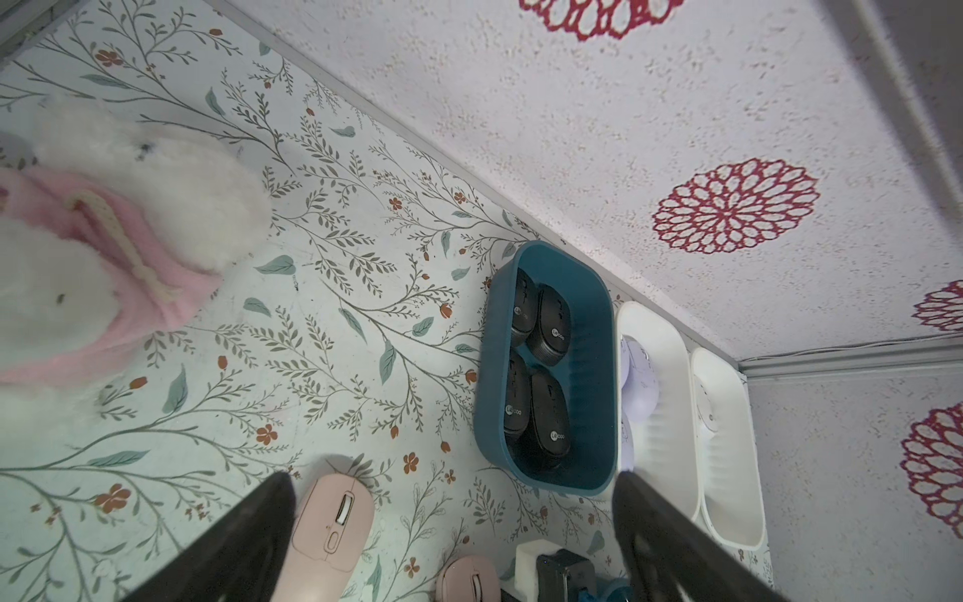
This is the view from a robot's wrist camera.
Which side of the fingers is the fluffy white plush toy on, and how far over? left: 17.1 cm
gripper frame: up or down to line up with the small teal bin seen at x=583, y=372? down
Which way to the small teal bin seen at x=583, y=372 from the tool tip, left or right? right
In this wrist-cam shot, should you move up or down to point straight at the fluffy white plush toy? up
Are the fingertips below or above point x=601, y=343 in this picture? below
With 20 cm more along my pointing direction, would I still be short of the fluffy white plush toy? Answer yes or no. no
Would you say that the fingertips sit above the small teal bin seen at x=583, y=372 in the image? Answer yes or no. no
